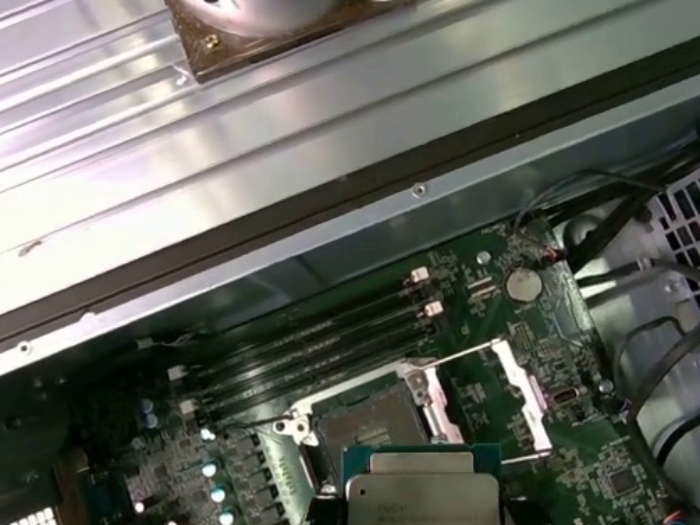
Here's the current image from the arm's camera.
> In the actual world, point (228,266) is how far from the cpu cover near (497,393)?
Approximately 19.2 centimeters.
> distance camera the cpu cover near (497,393)
It's about 30.8 centimeters away.
> Which has the lower depth value, point (128,378) or point (565,114)?
Pretty sure it's point (565,114).
> Is the camera closer to point (228,266) than to point (672,139)?
Yes
> how far is point (128,378) from point (672,139) in real life
It comes to 33.9 centimeters.
> Could you estimate how far point (462,298) is from the camera?
Maybe 31.9 centimeters.
